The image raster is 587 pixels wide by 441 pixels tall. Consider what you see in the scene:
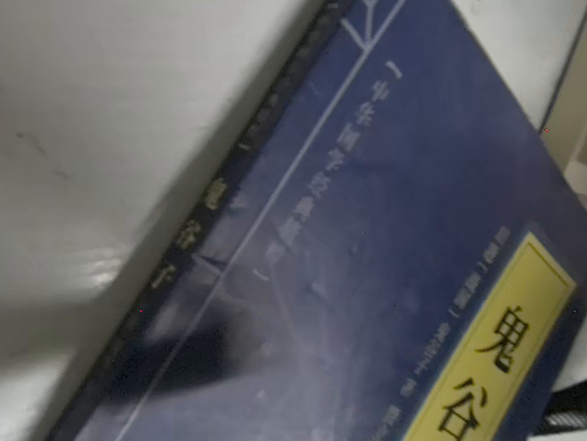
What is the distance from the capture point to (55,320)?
88mm

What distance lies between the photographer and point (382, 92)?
110mm

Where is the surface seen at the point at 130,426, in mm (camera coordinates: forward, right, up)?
(93, -31, -36)

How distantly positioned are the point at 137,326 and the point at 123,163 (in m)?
0.03

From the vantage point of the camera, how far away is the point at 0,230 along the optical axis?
0.246 ft

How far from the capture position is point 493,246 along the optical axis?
14.9 centimetres

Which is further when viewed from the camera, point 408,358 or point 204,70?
point 408,358

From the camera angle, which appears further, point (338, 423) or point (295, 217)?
point (338, 423)

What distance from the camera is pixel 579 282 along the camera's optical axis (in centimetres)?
18.0

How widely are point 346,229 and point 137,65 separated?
0.06 m

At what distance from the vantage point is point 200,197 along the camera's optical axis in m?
0.10

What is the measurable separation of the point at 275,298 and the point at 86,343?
0.127 feet

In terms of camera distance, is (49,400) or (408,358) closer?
(49,400)

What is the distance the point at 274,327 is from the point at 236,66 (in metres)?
0.05

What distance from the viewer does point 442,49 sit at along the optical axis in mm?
117

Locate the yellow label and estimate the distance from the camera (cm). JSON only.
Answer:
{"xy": [476, 369], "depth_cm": 15.8}

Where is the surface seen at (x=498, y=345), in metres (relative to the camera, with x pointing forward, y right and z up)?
(0.162, 0.052, -0.031)

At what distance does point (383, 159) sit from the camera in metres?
0.12
